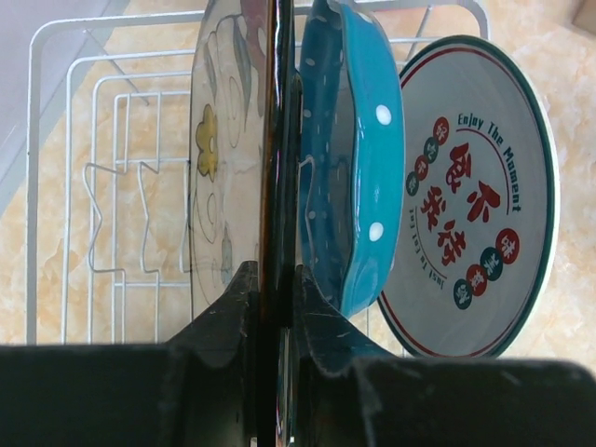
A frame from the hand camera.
To group a napkin with the dish rack at (x=104, y=174), which side of the photo, left or right, should it be placed on?
[a] left [b] right
[a]
To centre the dish rack at (x=104, y=174) in the frame, would a right or left pan of the camera help?
[a] right [b] left
[b]
